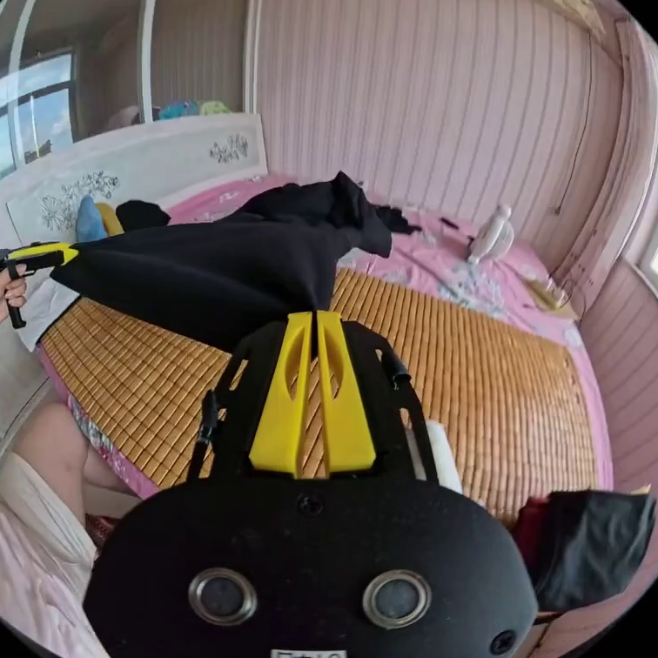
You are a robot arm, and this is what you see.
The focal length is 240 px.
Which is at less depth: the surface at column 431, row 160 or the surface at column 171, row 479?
The surface at column 171, row 479
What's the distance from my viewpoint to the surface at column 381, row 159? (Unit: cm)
149.2cm
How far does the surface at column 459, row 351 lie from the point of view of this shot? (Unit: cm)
68.0cm
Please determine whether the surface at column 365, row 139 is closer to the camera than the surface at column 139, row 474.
No
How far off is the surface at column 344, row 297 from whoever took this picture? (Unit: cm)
78.7cm
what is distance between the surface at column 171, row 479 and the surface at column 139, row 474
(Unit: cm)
7.6cm
